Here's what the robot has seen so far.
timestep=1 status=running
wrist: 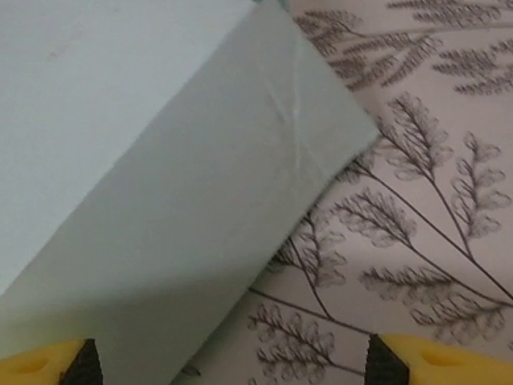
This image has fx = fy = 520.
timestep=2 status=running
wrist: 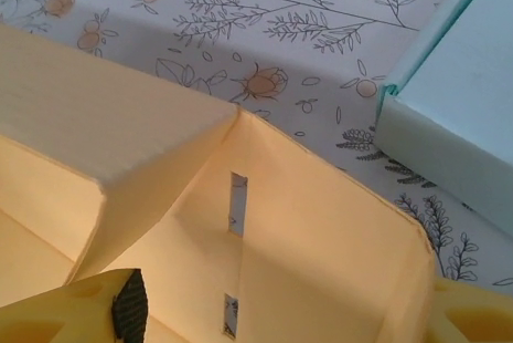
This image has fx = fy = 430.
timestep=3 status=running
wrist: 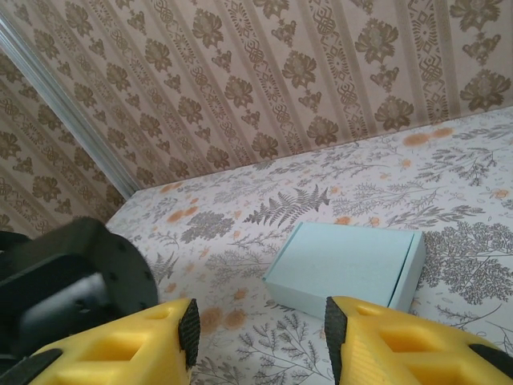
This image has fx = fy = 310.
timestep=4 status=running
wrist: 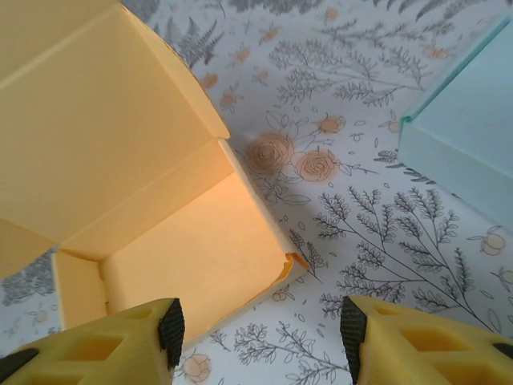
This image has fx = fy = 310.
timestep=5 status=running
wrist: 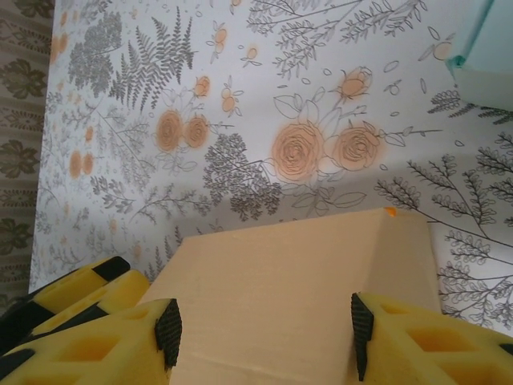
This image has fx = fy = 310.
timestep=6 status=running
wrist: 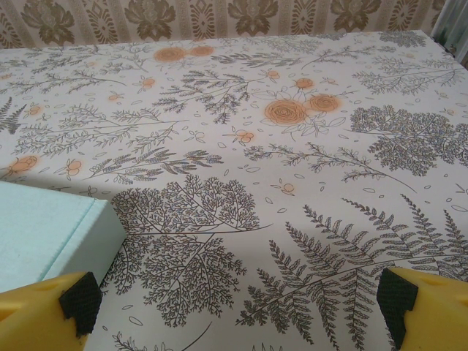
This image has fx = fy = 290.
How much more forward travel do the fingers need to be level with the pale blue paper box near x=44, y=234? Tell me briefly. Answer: Close to 0.049 m.
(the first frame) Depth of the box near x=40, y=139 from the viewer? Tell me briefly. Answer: That's 0.096 m.
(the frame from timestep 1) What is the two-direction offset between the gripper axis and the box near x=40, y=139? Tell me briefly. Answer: Just 0.036 m left and 0.035 m up.
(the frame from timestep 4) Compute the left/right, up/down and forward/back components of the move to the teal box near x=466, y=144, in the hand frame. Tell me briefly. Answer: About 0.111 m right, 0.024 m up and 0.092 m forward.
